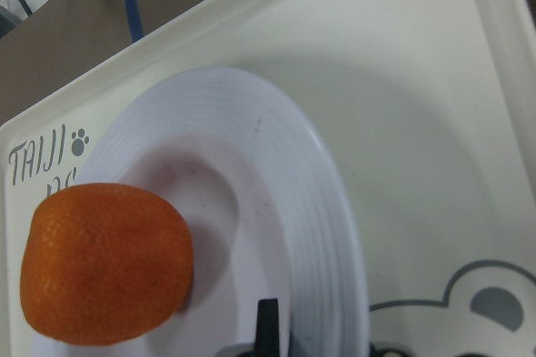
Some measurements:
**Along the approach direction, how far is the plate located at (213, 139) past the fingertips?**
Something like 1.4 inches.

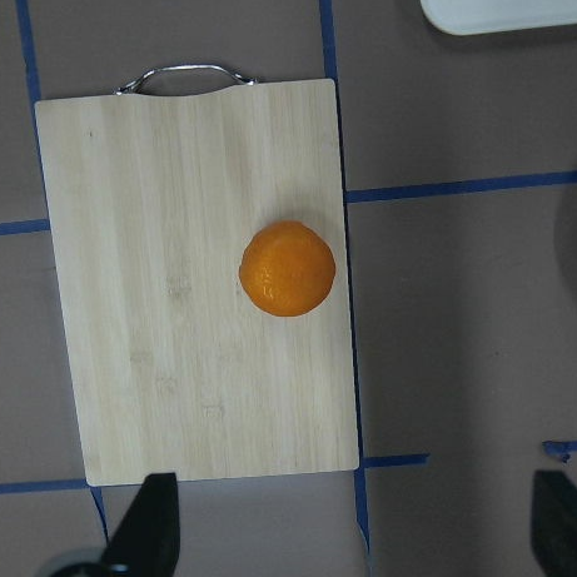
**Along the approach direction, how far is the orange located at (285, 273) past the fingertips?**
Something like 10.2 inches.

